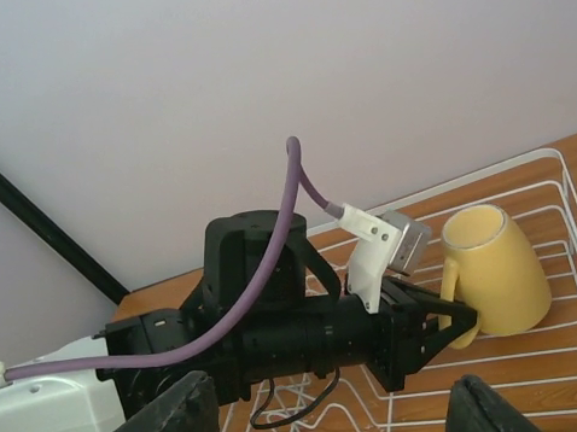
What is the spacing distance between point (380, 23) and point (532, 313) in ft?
1.31

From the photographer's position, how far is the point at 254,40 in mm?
652

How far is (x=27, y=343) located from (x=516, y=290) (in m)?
0.88

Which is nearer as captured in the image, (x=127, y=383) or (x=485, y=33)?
(x=127, y=383)

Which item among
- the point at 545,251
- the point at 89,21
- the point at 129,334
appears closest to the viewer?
the point at 129,334

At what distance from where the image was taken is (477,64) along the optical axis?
0.60 m

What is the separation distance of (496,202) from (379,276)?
32.8 cm

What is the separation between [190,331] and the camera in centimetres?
32.7

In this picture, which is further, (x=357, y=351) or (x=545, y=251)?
(x=545, y=251)

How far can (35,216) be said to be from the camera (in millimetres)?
974

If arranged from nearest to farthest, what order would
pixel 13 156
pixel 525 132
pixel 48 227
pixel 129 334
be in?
pixel 129 334
pixel 525 132
pixel 13 156
pixel 48 227

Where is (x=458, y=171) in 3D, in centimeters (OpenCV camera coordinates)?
(25.9, -6.7, 70.3)

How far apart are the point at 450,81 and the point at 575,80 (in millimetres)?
157

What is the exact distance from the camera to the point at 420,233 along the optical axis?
35.2 centimetres

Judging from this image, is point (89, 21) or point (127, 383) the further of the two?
point (89, 21)

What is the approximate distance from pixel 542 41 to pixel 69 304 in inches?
38.13

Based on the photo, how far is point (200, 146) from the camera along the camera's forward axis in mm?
785

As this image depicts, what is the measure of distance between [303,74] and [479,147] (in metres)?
0.28

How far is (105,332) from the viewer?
330 mm

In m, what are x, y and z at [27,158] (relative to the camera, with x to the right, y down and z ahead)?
(-0.470, -0.103, 0.891)

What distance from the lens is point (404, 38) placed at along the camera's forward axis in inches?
23.67

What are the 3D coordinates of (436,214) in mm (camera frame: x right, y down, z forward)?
(207, -2, 646)

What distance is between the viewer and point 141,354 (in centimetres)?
30.7
